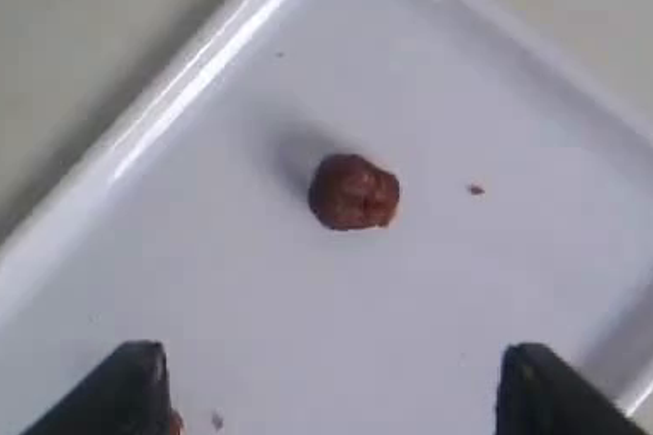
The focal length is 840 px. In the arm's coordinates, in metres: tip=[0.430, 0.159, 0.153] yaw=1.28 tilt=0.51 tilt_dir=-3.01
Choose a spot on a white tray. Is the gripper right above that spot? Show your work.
White tray: at (343, 351)
Spot straight below the gripper: (433, 315)
Offset right in the image: about -0.030 m
Offset up in the image: about -0.013 m
Image right, in the arm's axes = (cos(yaw), sin(yaw)) = (cos(1.28), sin(1.28)) = (0.287, 0.958)
Image up, in the arm's axes = (-sin(yaw), cos(yaw)) = (-0.958, 0.287)
Move = offset right * image right + offset up * image up = -0.030 * (0.287, 0.958) + (-0.013) * (-0.958, 0.287) = (0.004, -0.032) m
Target = tip + move = (0.430, 0.159) + (0.004, -0.032) = (0.434, 0.127) m
Length of the move = sqrt(0.004^2 + (-0.032)^2) = 0.032 m
Lined up (within 0.02 m)? 0.032 >= 0.02, so no
